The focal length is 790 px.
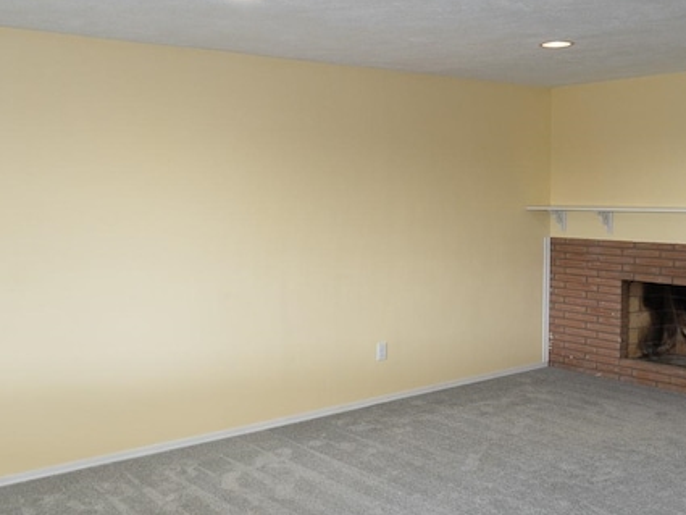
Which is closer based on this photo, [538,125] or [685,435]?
[685,435]

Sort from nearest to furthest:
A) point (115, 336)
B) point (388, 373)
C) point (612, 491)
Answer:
point (612, 491) → point (115, 336) → point (388, 373)

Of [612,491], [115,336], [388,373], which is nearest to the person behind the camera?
[612,491]

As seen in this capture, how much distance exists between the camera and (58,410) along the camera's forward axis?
393 centimetres

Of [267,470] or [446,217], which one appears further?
[446,217]

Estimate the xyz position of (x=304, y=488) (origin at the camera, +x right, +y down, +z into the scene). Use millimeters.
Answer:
(-176, 1058, 3615)

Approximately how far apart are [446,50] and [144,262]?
193 cm

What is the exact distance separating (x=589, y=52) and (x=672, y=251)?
1639 millimetres

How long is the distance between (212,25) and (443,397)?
275cm

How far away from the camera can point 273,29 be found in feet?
12.3

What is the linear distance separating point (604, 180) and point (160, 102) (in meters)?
3.19

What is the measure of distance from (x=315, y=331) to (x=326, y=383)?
338 mm

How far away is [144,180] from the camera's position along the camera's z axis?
13.5 feet

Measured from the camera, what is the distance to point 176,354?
4267mm

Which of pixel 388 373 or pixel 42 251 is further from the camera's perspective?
pixel 388 373

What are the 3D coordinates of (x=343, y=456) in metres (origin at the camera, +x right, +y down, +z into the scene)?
(0.00, 1.02, 4.05)

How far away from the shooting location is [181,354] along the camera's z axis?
428cm

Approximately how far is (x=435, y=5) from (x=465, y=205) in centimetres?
238

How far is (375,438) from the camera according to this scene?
4318 mm

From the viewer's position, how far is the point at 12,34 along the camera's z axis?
3.72 meters

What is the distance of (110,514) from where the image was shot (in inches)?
134

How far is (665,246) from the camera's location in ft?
17.1

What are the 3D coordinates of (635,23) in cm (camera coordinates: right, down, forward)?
(132, -105, 352)
